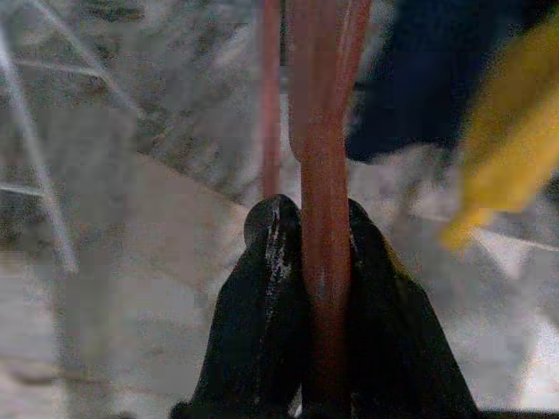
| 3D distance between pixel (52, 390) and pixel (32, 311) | 16 cm |
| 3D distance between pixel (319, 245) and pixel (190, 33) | 109 cm |
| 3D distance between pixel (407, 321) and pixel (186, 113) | 90 cm |
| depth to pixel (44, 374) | 65 cm |
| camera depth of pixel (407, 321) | 6 cm |
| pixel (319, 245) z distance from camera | 6 cm |
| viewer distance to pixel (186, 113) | 89 cm |
